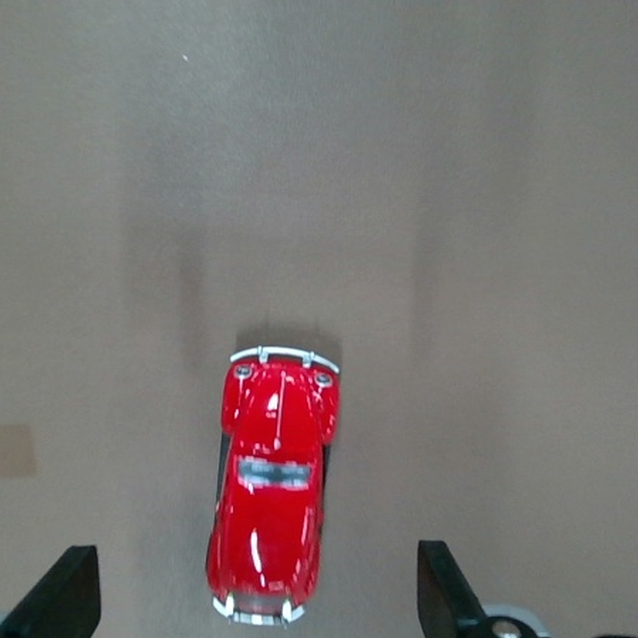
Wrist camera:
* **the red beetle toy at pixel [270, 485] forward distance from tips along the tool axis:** 0.037 m.
